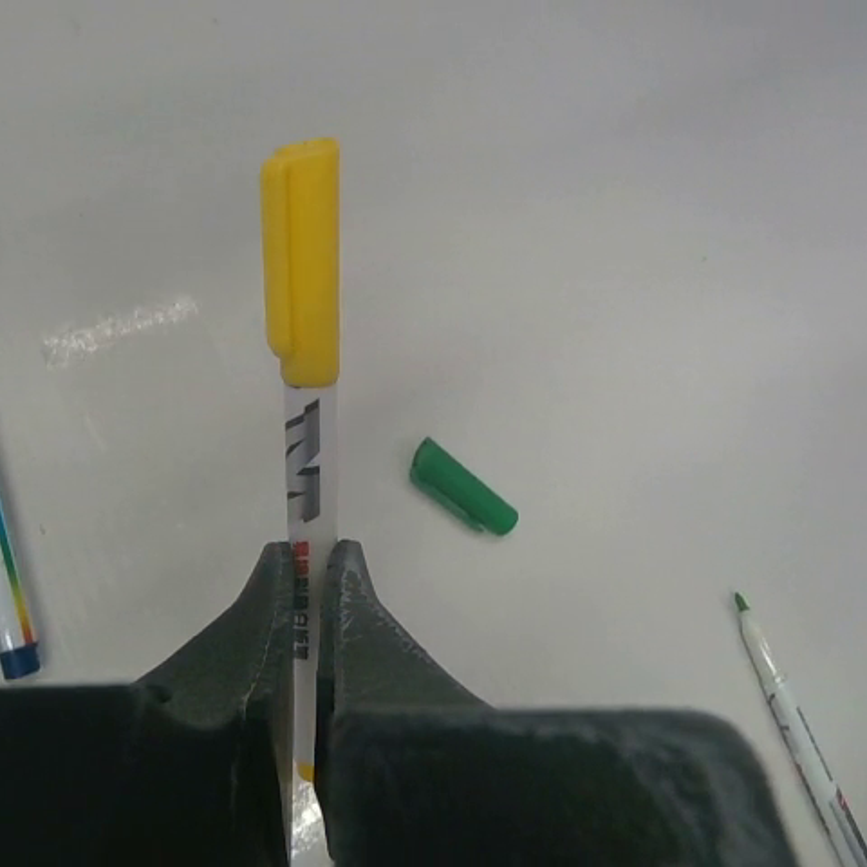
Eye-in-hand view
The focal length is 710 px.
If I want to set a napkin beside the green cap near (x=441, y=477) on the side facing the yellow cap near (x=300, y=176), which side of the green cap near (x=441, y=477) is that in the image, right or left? Left.
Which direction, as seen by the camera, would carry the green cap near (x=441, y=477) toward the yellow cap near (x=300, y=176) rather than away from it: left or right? Left.
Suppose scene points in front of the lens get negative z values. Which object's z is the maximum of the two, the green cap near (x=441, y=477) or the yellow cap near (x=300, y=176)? The yellow cap.
